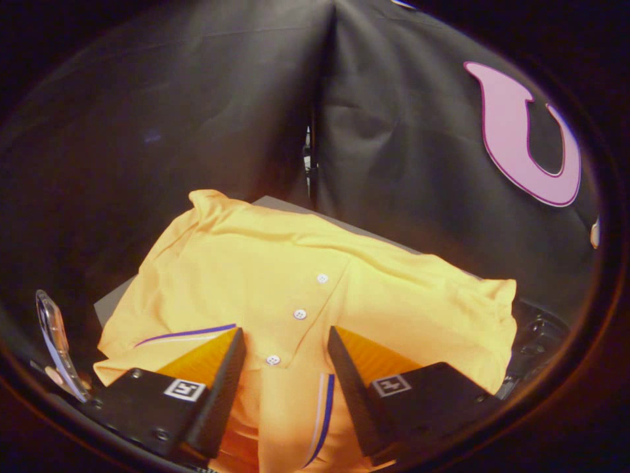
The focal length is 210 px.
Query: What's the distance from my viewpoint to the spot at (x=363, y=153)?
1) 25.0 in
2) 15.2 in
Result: 2
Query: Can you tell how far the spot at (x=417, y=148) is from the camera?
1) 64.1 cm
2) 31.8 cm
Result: 2
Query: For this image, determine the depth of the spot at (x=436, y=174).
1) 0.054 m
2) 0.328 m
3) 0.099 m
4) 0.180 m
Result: 2
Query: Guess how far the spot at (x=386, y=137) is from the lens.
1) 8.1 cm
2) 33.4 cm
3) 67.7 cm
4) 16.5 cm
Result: 2
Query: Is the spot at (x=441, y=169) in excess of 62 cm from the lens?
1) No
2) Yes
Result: 1
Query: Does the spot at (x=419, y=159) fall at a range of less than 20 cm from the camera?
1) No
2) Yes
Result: 1
